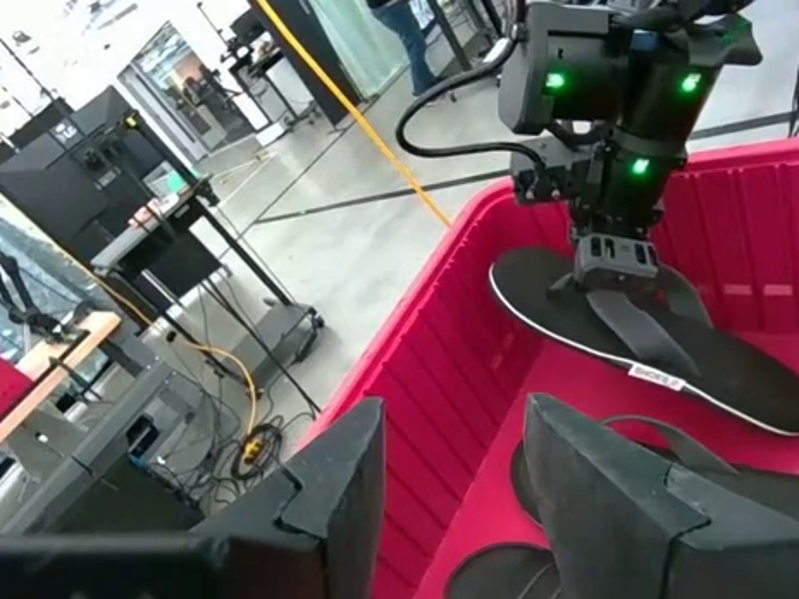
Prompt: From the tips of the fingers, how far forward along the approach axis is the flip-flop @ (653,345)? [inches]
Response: 10.4in.

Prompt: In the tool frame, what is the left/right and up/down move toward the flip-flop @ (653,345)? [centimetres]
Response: Right 16.8cm, down 9.8cm.

